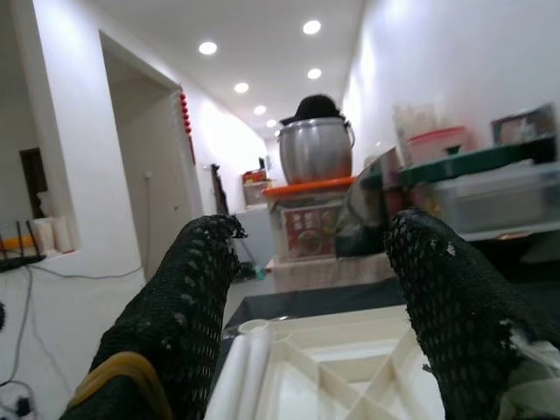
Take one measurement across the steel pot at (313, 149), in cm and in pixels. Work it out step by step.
Actual size ≈ 30.1 cm
Opposite edges: (280, 154), (353, 145)
Size in the image = √((353 - 280)² + (154 - 145)²) = 74 px
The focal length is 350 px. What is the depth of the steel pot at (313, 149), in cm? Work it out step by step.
Distance = focal length × actual size / size in the image = 350 × 30.1 / 74 = 142.4 cm
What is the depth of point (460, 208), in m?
0.877
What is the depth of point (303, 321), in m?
0.664
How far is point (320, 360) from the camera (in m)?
0.519
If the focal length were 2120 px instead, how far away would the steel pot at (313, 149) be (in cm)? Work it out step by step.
Distance = focal length × actual size / size in the image = 2120 × 30.1 / 74 = 862.3 cm
